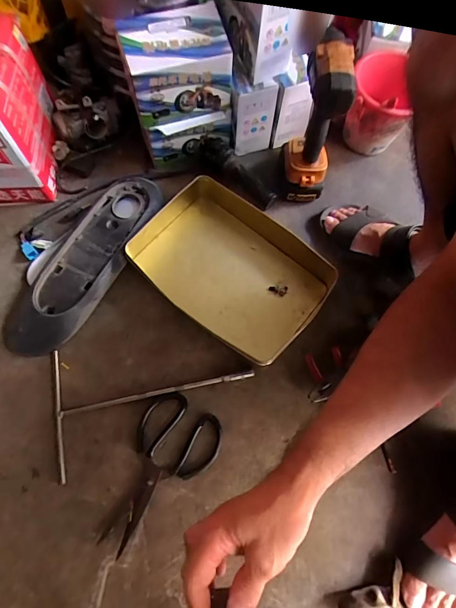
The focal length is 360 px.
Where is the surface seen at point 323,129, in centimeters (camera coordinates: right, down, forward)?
(15.4, -28.1, 58.2)

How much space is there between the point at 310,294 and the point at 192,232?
0.782 ft

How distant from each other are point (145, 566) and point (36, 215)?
2.016 ft

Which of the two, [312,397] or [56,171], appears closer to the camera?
[312,397]

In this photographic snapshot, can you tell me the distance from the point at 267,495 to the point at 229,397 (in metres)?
0.27

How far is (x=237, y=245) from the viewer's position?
2.184 ft

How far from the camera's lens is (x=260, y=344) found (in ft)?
1.95

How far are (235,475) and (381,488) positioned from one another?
218 millimetres

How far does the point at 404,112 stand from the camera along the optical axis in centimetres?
62.9

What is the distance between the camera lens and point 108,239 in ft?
2.04

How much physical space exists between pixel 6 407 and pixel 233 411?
34.5 cm

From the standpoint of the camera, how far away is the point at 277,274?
644 millimetres

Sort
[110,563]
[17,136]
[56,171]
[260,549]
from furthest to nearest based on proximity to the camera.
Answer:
1. [56,171]
2. [17,136]
3. [110,563]
4. [260,549]

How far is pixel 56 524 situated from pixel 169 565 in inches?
6.46

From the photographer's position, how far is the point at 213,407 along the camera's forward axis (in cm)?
55.5

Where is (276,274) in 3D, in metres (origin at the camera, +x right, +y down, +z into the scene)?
(0.086, -0.053, 0.643)

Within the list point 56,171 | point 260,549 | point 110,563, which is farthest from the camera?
point 56,171

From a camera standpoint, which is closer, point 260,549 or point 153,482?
point 260,549

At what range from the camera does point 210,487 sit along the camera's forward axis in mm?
520

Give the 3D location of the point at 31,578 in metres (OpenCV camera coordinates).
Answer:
(-0.258, 0.362, 0.476)

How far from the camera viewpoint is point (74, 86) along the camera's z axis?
2.232 feet

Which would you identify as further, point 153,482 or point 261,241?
point 261,241

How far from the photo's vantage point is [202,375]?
0.57 metres
